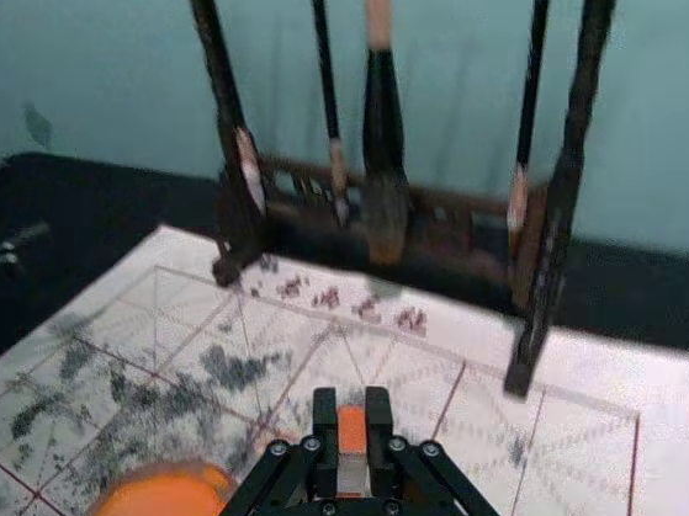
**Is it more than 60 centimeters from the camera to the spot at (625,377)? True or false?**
False.

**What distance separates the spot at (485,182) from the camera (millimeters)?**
431

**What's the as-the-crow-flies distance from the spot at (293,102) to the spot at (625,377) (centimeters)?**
36.1

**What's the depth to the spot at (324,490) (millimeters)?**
145

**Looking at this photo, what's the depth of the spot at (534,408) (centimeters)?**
29.7

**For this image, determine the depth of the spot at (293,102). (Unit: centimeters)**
47.4

